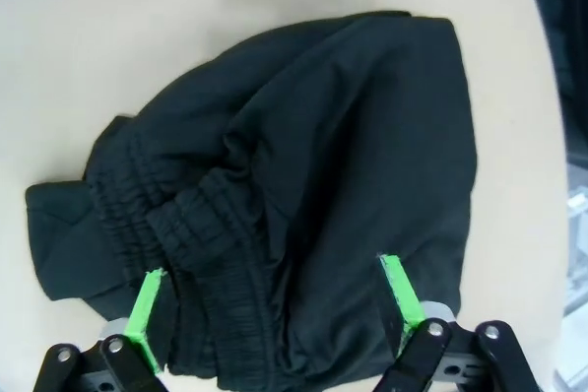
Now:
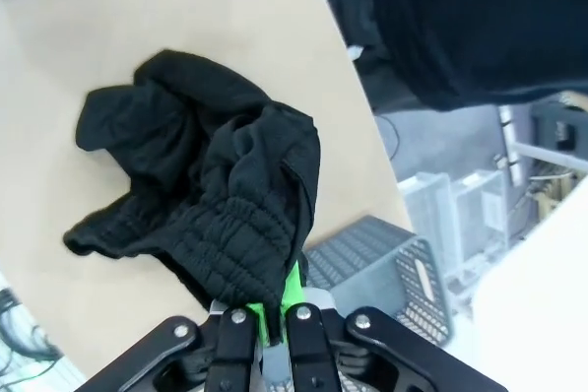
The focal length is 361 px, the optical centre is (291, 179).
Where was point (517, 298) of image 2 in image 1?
out of view
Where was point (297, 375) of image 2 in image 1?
on the gripper
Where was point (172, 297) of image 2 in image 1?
out of view
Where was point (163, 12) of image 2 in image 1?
[181, 3]
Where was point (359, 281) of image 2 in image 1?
out of view
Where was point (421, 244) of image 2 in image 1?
out of view
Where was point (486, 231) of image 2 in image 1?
[576, 255]
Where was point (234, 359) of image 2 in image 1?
on the gripper
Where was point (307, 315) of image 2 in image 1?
on the gripper
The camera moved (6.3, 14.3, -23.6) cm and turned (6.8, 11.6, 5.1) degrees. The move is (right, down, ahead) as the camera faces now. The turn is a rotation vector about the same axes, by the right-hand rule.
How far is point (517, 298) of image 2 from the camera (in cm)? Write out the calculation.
Same point in image 1: out of view, so can't triangulate
Estimated depth ~ 71.8 cm
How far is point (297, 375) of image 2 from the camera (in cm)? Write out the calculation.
Same point in image 1: it moves with the camera, so can't triangulate
Estimated depth ~ 8.1 cm
